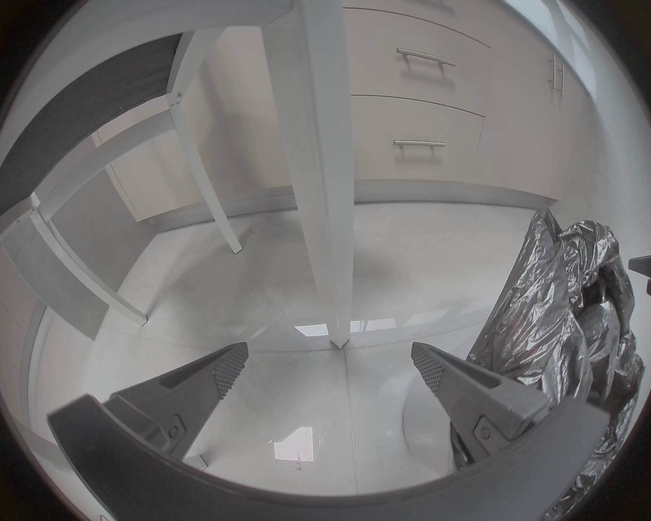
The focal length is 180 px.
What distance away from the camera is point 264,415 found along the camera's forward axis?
0.209 metres

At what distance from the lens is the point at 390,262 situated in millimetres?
402

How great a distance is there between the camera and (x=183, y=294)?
37.3cm

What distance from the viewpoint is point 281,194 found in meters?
0.556

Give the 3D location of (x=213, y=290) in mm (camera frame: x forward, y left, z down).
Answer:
(378, 271, 72)

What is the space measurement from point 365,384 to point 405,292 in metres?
0.196

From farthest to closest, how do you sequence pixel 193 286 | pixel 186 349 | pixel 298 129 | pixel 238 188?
pixel 238 188
pixel 193 286
pixel 186 349
pixel 298 129

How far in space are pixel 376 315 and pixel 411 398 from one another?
15.6cm

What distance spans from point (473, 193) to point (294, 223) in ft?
2.323

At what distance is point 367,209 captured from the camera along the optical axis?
56.2cm

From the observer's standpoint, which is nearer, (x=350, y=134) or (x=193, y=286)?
(x=350, y=134)

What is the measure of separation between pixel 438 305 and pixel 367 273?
166 millimetres

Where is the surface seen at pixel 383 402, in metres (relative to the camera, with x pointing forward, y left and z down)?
(0.214, -0.087, 0.213)

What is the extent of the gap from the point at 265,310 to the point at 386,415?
0.282m

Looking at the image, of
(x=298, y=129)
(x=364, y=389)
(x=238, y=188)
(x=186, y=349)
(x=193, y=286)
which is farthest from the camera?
(x=238, y=188)

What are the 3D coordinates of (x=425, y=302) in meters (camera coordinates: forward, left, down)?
(0.324, -0.202, 0.085)

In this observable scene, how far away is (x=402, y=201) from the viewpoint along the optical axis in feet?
1.941

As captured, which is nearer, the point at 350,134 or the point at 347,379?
the point at 350,134

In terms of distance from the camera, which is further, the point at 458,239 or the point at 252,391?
the point at 458,239

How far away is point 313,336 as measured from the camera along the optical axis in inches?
11.73

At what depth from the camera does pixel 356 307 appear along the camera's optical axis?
33.2cm

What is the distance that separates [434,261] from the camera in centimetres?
39.4

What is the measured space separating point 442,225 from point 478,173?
23.7 cm
